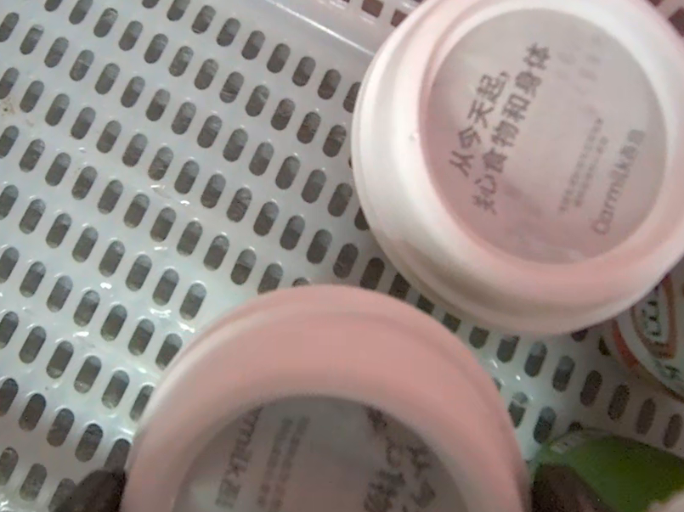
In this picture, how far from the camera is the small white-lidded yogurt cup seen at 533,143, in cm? 12.2 cm
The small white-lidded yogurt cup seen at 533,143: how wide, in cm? 6.8 cm
